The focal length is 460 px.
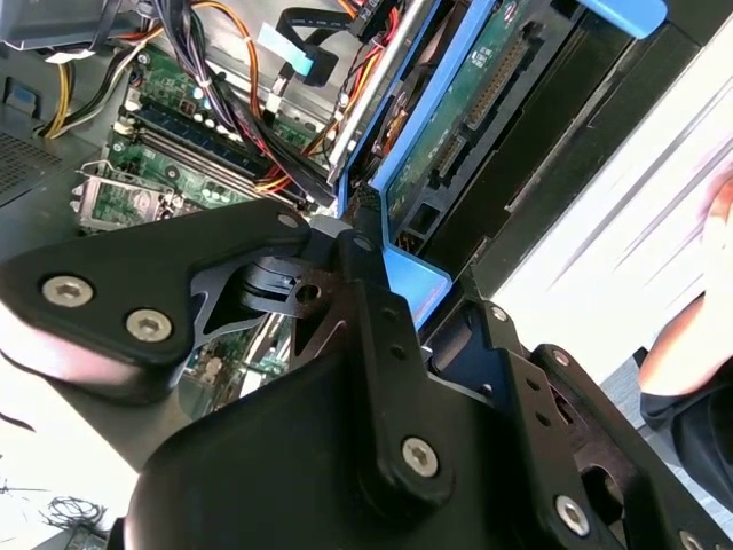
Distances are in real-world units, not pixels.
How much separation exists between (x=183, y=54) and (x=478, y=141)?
20.9 cm

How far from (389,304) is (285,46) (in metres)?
0.132

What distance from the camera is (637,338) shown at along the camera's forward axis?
470 mm

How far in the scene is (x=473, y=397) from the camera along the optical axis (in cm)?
9.2

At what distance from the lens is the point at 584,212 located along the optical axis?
0.397m

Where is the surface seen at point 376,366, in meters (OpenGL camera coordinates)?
(0.002, -0.016, -0.076)

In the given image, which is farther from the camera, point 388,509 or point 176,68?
point 176,68

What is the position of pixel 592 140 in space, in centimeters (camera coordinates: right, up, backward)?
(9.7, 5.6, -19.2)

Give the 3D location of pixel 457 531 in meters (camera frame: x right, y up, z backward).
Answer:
(0.013, -0.036, -0.063)

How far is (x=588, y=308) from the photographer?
0.450m

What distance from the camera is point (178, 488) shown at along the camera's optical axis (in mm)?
52

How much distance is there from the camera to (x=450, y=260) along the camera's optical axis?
0.141 meters

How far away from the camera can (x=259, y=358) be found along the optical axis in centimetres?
37.6

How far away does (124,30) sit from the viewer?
0.916ft

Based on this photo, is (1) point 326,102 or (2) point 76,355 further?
(1) point 326,102

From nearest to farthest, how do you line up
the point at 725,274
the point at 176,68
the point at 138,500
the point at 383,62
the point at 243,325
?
the point at 138,500 → the point at 243,325 → the point at 383,62 → the point at 176,68 → the point at 725,274

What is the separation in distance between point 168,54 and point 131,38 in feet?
0.124

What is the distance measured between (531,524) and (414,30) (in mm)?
186

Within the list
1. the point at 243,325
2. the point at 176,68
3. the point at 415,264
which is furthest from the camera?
the point at 176,68

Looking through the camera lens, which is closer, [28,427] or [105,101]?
[28,427]

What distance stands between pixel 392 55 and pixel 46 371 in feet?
0.600

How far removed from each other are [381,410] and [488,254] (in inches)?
6.61

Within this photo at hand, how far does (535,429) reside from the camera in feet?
0.262
